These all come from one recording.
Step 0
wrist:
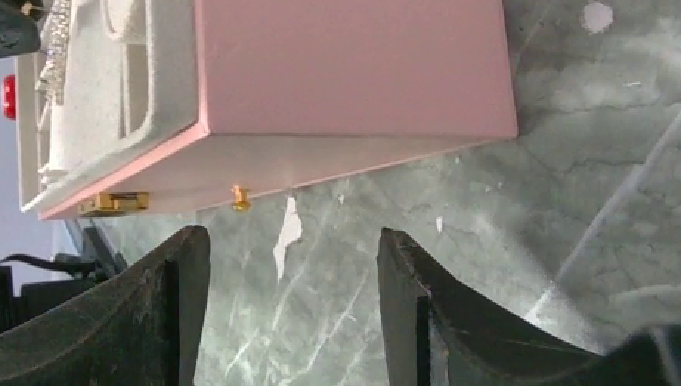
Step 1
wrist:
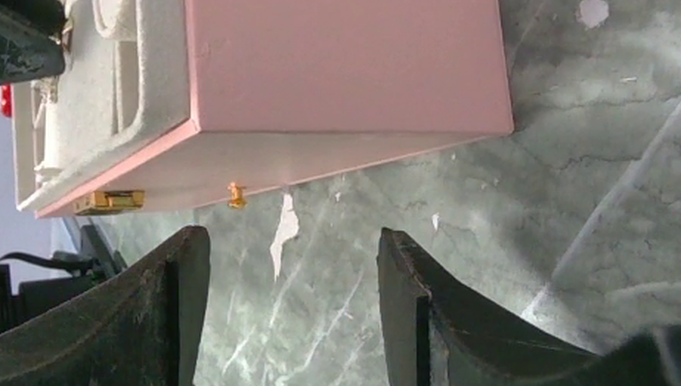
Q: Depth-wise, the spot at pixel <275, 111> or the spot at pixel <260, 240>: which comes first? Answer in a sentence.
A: Of the spot at pixel <275, 111> and the spot at pixel <260, 240>, the one in front from the camera's view is the spot at pixel <275, 111>.
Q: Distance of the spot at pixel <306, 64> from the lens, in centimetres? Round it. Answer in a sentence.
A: From the viewpoint of this photo, the spot at pixel <306, 64> is 12 centimetres away.
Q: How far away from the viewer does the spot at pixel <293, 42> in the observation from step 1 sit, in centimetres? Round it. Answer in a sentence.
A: In camera coordinates, the spot at pixel <293, 42> in the observation from step 1 has a depth of 12 centimetres.
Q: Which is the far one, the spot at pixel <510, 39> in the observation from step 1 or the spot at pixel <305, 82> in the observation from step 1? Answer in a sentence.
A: Of the spot at pixel <510, 39> in the observation from step 1 and the spot at pixel <305, 82> in the observation from step 1, the one sitting further away is the spot at pixel <510, 39> in the observation from step 1.
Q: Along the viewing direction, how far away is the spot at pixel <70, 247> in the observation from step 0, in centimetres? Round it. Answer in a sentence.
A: Looking through the camera, the spot at pixel <70, 247> in the observation from step 0 is about 64 centimetres away.
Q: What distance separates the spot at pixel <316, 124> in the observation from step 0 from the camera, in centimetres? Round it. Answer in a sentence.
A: From the lens, the spot at pixel <316, 124> in the observation from step 0 is about 12 centimetres away.
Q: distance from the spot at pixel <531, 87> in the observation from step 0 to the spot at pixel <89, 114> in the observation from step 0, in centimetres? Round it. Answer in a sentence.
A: The spot at pixel <531, 87> in the observation from step 0 and the spot at pixel <89, 114> in the observation from step 0 are 13 centimetres apart.
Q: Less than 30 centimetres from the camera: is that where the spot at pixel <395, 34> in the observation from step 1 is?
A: Yes.
